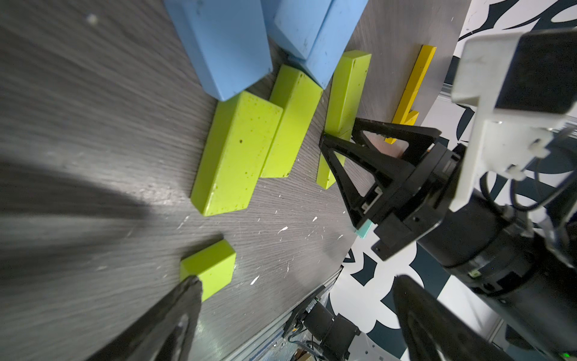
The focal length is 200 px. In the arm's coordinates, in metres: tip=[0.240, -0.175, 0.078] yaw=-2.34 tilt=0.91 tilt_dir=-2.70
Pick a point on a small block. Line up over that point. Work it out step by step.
Small block: at (211, 263)
Going straight down, the gripper lands at: (214, 212)
Gap right in the picture ≈ -0.017 m
Gap up in the picture ≈ -0.020 m
Picture right, in the arm's axes = (cos(yaw), sin(yaw)) = (cos(-2.34), sin(-2.34)) = (-0.696, -0.718)
Picture up, in the arm's axes = (-sin(yaw), cos(yaw)) = (0.718, -0.696)
Move = gap right × picture right + gap up × picture up = -0.017 × (-0.696, -0.718) + (-0.020) × (0.718, -0.696) = (-0.003, 0.026) m
Target = tip + move = (0.240, -0.175) + (-0.003, 0.026) = (0.237, -0.149) m
Length of the move = √((-0.003)² + 0.026²) = 0.026 m
Lined up to begin with (within 0.02 m)? 0.026 ≥ 0.02, so no
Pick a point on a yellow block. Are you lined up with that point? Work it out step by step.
Yellow block: at (349, 77)
Going straight down, the gripper lands at: (214, 212)
Gap right in the picture ≈ 0.118 m
Gap up in the picture ≈ 0.049 m
Picture right, in the arm's axes = (cos(yaw), sin(yaw)) = (cos(-2.34), sin(-2.34)) = (-0.696, -0.718)
Picture up, in the arm's axes = (-sin(yaw), cos(yaw)) = (0.718, -0.696)
Move = gap right × picture right + gap up × picture up = 0.118 × (-0.696, -0.718) + 0.049 × (0.718, -0.696) = (-0.047, -0.119) m
Target = tip + move = (0.240, -0.175) + (-0.047, -0.119) = (0.193, -0.294) m
Length of the move = √((-0.047)² + (-0.119)²) = 0.128 m
Lined up (within 0.02 m)? 0.128 ≥ 0.02, so no
